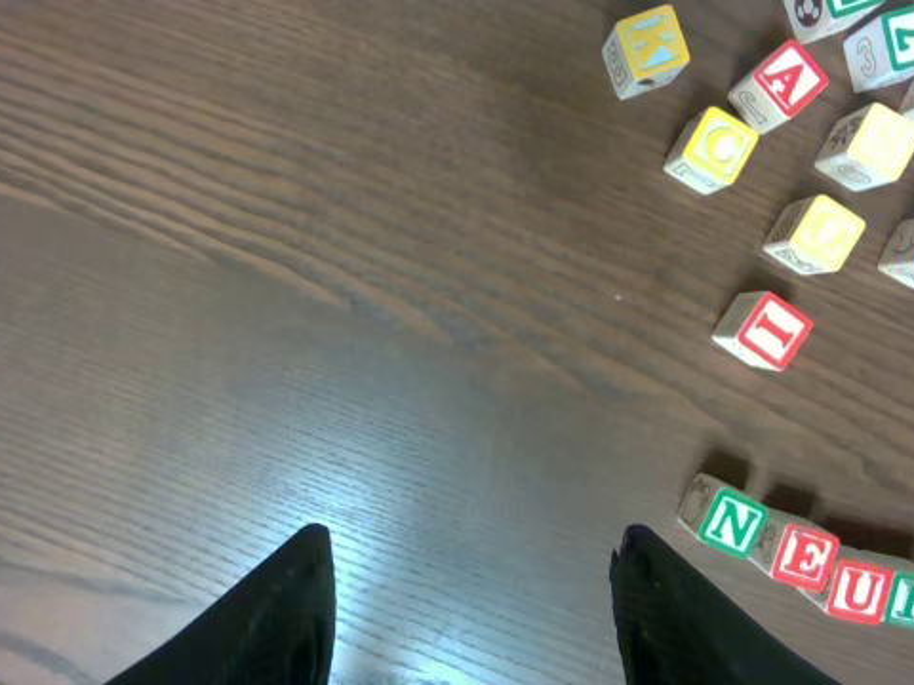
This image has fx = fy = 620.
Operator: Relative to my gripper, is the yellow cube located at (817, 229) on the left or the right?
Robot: right
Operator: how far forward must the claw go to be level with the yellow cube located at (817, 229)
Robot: 23.2 cm
